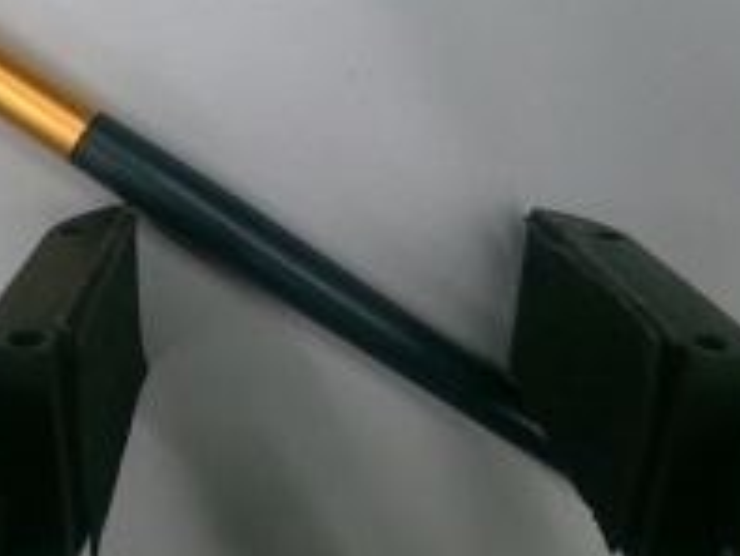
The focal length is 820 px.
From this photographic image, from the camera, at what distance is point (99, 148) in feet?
0.321

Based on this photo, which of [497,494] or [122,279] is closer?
[122,279]

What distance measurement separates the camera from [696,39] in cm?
11.0

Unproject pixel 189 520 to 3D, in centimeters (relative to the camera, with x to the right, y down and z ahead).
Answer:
(-2.5, 3.4, 11.2)

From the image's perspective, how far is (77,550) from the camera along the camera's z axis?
6.9 centimetres

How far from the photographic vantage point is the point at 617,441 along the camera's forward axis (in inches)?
3.15

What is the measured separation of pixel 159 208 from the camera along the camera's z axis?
10.1 cm

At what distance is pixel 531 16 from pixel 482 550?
73 mm

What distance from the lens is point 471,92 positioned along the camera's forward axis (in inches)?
4.21

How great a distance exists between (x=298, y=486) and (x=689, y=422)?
5.7 cm

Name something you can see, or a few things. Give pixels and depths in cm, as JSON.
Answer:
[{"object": "dark handle", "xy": [298, 279], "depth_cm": 10.6}]

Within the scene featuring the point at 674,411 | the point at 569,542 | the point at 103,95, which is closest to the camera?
the point at 674,411

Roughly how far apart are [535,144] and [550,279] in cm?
2.6

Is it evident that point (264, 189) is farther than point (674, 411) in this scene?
Yes

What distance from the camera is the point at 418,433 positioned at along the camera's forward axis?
115 millimetres

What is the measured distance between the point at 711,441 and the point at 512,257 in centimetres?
4.2

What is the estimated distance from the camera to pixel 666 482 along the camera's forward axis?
0.076m

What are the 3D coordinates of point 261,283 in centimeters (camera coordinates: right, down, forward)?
(-1.4, 0.1, 10.5)
